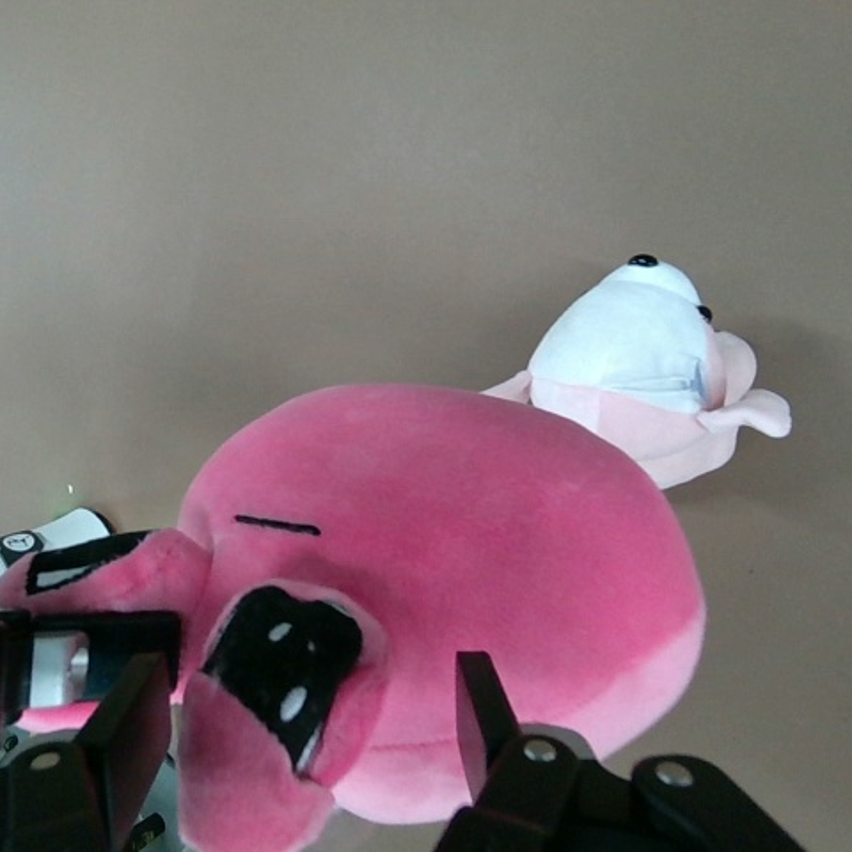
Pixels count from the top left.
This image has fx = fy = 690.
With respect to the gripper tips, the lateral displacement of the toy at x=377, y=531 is 1.7 centimetres right.
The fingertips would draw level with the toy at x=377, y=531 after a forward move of 3.8 centimetres.
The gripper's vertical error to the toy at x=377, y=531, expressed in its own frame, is 2.6 centimetres up.
